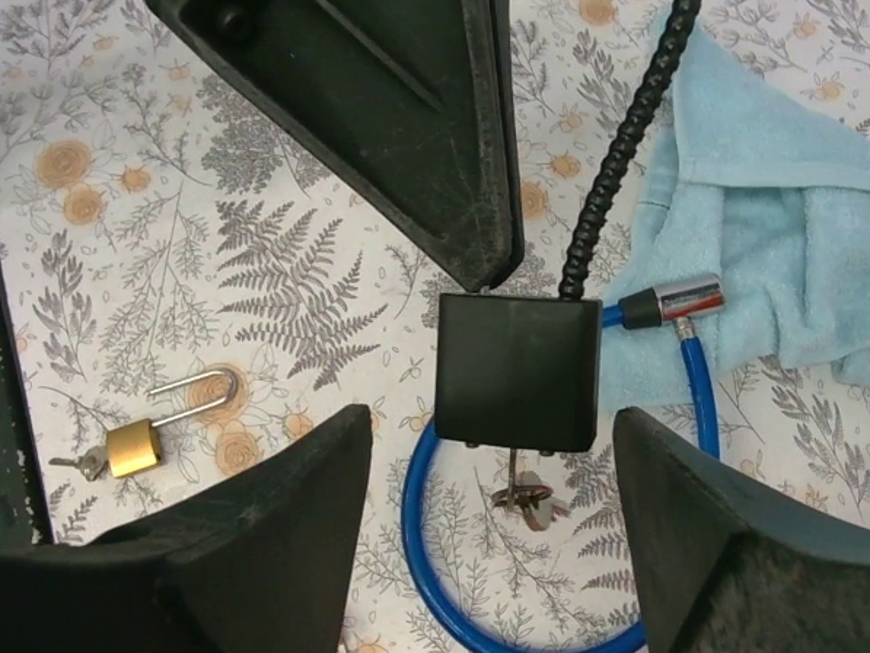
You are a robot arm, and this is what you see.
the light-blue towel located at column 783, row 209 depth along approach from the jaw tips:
25 cm
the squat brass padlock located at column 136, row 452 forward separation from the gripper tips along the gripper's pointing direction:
11 cm
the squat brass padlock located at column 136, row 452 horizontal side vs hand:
left
